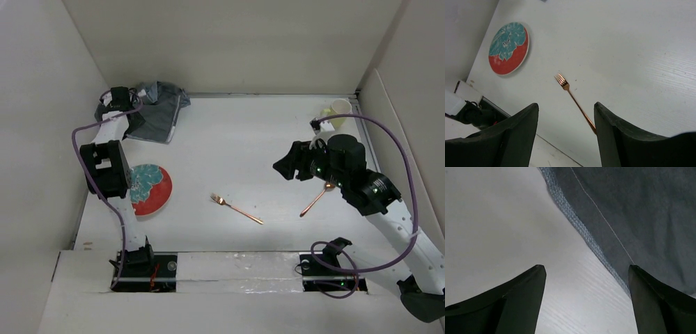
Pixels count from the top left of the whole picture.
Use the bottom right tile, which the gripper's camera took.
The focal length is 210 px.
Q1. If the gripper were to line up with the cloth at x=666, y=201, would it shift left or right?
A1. Right

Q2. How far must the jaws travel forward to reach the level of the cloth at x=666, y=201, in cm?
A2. 7.8 cm

